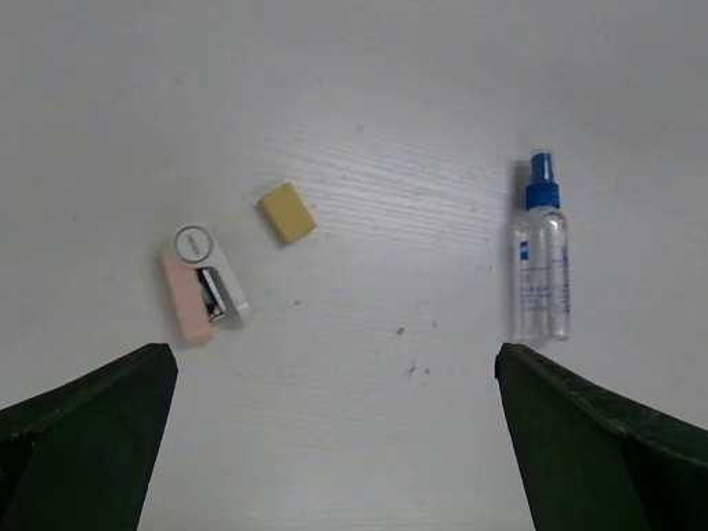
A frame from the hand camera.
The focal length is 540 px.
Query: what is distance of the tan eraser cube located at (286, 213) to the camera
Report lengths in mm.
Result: Approx. 330 mm.
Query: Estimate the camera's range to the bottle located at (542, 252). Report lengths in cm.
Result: Approx. 35.8 cm.
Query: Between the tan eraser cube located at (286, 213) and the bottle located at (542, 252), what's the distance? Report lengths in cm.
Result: Approx. 17.0 cm.
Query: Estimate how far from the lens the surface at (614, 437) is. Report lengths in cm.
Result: Approx. 8.3 cm.
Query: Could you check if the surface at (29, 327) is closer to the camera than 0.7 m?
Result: Yes.
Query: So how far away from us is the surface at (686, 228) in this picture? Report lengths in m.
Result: Approx. 0.420 m.
